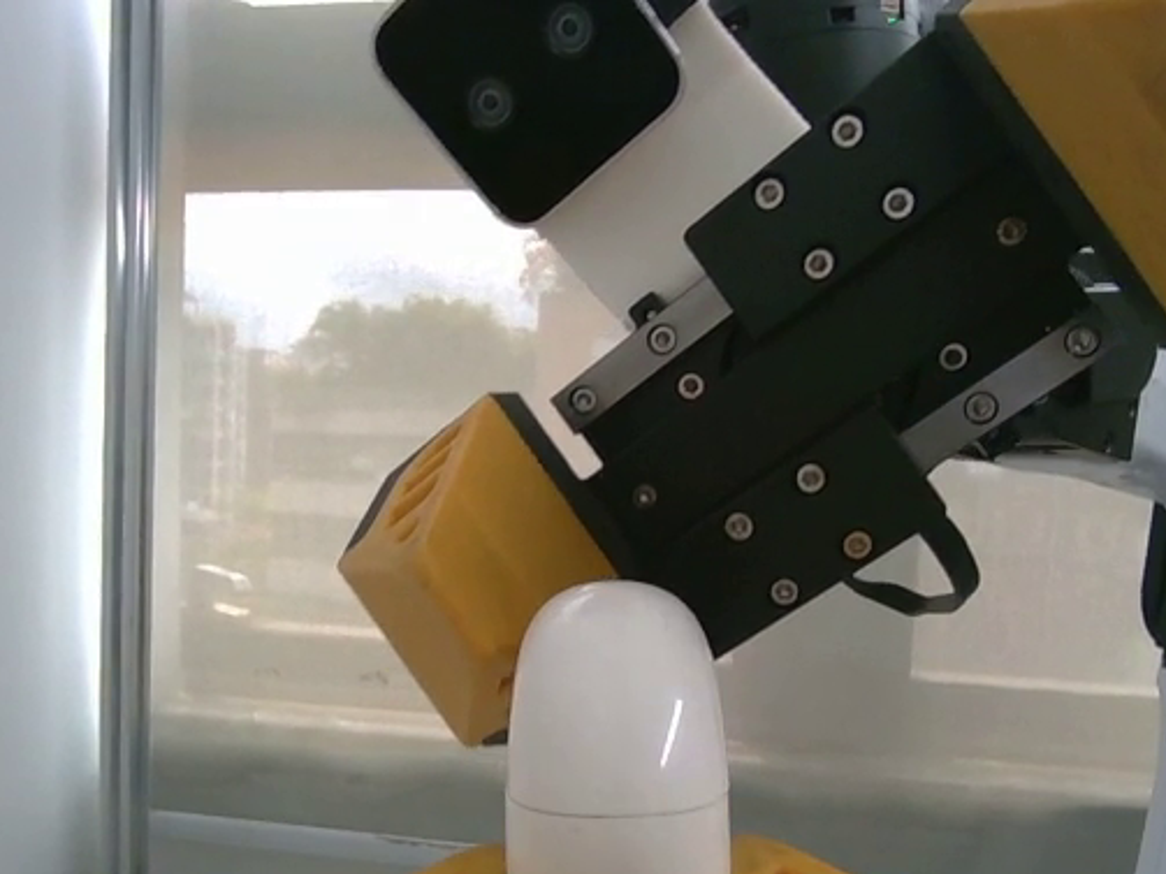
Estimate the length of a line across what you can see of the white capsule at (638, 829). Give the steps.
True size: about 1.9 cm
Opposite edges: (506, 829), (729, 829)
Size in pixels = 729 - 506 = 223 px
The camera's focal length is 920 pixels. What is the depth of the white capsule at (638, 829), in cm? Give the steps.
Depth = focal length * true size / size in pixels = 920 * 1.9 / 223 = 7.8 cm
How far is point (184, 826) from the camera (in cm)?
89.4
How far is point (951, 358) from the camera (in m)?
0.165
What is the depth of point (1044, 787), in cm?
79.4
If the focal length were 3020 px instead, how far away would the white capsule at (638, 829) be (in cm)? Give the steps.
Depth = focal length * true size / size in pixels = 3020 * 1.9 / 223 = 25.7 cm
